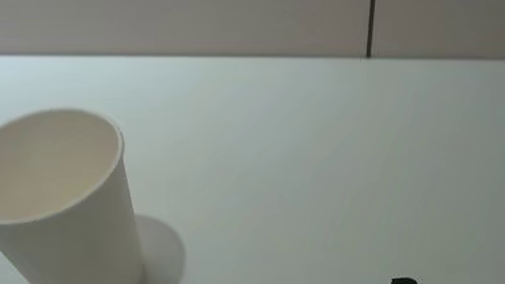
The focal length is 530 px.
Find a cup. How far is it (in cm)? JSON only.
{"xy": [41, 186], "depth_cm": 31.2}
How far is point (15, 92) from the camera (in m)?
0.519
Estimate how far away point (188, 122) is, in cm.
47.0
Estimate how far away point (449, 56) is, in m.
0.521
